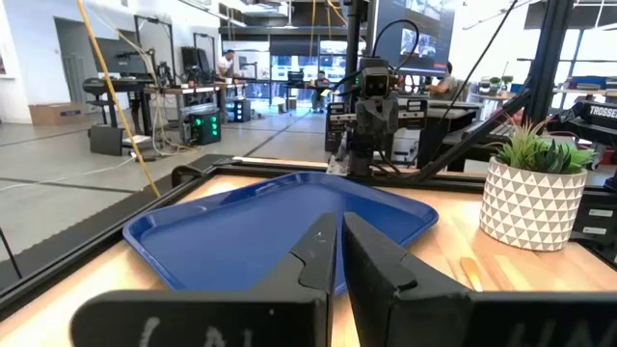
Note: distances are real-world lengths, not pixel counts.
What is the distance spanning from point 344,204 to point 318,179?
140 mm

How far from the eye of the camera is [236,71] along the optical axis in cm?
581.7

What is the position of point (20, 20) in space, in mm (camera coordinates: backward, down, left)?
(-4747, -2386, 4445)

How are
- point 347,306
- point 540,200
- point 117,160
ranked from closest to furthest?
point 347,306 < point 540,200 < point 117,160

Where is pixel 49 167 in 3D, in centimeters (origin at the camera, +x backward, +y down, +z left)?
(-345.4, -10.4, 292.7)

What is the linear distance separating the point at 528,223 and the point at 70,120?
21.865 feet

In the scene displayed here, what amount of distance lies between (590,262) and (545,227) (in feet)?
0.255

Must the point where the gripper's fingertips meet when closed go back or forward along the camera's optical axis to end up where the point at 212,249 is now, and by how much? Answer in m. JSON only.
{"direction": "forward", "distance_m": 0.351}

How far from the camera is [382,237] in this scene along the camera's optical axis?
8.4 cm

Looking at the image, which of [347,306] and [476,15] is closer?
[347,306]

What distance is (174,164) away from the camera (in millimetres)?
3696

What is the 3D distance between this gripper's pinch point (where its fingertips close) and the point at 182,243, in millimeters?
426

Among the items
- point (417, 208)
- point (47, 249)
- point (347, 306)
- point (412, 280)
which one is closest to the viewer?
point (412, 280)

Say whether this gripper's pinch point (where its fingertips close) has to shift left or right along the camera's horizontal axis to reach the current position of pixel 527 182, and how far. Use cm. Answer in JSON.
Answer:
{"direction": "right", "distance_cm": 31.3}

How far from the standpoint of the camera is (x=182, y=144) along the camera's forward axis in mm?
4598

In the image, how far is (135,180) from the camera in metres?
3.160

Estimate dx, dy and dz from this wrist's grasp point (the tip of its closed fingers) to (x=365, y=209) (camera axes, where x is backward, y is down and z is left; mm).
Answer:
(-509, 46, -98)

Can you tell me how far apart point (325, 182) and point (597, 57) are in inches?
246.33

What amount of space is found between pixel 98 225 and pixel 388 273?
2.684 meters

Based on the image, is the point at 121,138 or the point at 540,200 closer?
the point at 540,200

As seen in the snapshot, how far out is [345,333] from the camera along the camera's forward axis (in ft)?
1.046

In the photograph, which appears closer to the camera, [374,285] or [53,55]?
[374,285]

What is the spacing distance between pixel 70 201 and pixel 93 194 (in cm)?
19.6

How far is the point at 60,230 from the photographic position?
2.133 metres

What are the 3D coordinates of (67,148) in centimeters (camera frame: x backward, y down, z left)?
(-418.2, -37.4, 329.4)

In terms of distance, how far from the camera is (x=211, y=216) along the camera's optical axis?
0.565 meters

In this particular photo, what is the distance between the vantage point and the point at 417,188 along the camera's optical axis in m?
0.742
